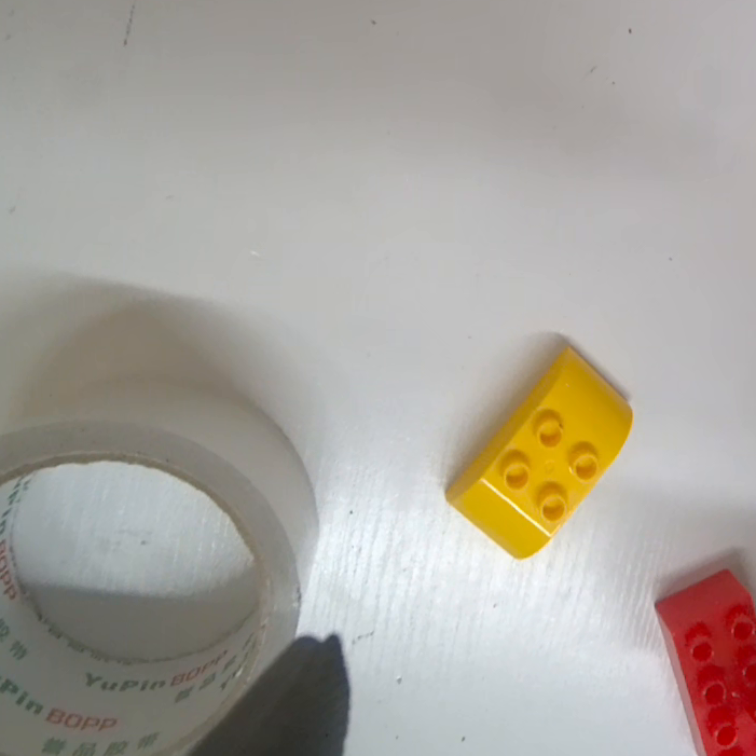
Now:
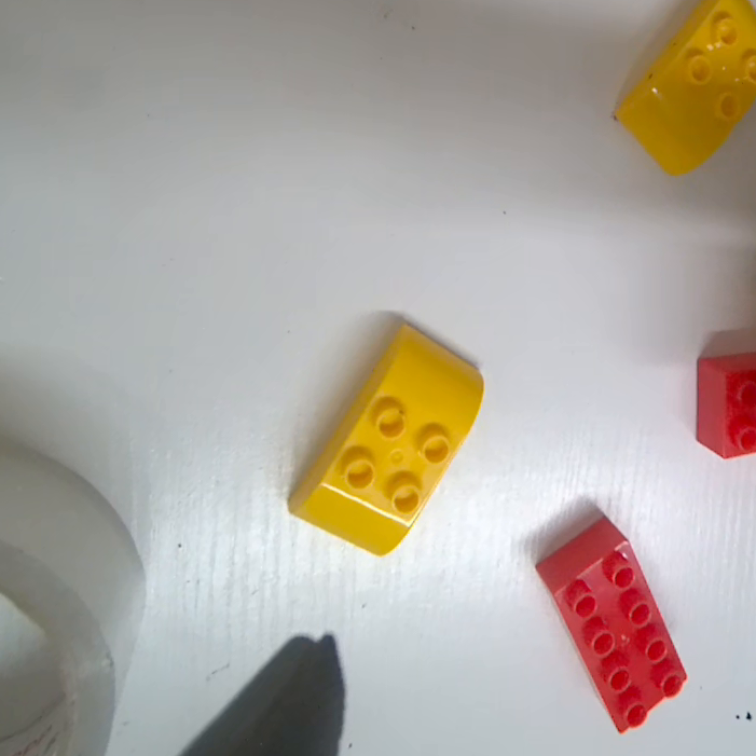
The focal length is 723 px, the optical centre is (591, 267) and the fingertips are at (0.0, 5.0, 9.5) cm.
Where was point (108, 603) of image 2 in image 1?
[300, 547]
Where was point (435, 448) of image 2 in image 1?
[584, 465]
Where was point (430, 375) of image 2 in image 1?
[587, 398]
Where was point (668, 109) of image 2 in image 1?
out of view
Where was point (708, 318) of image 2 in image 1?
out of view
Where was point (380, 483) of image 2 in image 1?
[531, 489]
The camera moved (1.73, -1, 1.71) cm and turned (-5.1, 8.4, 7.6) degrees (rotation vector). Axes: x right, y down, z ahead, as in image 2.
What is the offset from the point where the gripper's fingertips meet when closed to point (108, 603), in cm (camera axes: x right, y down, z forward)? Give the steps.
In image 1: (300, 547)
Lens distortion: small
Corrected for the turn = (300, 547) rotated by (5.1, -8.4, -7.6) degrees = (219, 536)
Disparity in x = 219 - 108 = 111 px
Pixels from centre = 219 - 591 = -372 px
Depth = (focal length · move right - pixels from centre · move ahead) / disparity = (723 · 1.73 - (-372) · 1.71) / 111 = (1250.79 - (-636.12)) / 111 = 1886.91 / 111 = 17.0 cm
Right of the camera ≈ -11.4 cm
Down from the camera ≈ 7.4 cm
From the fingertips = (right, down, depth) - fingertips = (-11.4, 7.4, 17.0) - (0.0, 5.0, 9.5) = (-11.4, 2.4, 7.5) cm
Would the fingertips close on that exact spot? no
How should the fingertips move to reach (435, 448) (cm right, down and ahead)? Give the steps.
In image 1: (584, 465)
Lens distortion: small
Corrected for the turn = (584, 465) rotated by (5.1, -8.4, -7.6) degrees = (500, 405)
Disparity in x = 500 - 435 = 65 px
Pixels from centre = 500 - 591 = -91 px
Depth = (focal length · move right - pixels from centre · move ahead) / disparity = (723 · 1.73 - (-91) · 1.71) / 65 = (1250.79 - (-155.61)) / 65 = 1406.4 / 65 = 21.6 cm
Right of the camera ≈ -4.7 cm
Down from the camera ≈ 5.1 cm
From the fingertips = (right, down, depth) - fingertips = (-4.7, 5.1, 21.6) - (0.0, 5.0, 9.5) = (-4.7, 0.1, 12.1) cm
Would the fingertips close on that exact spot? no
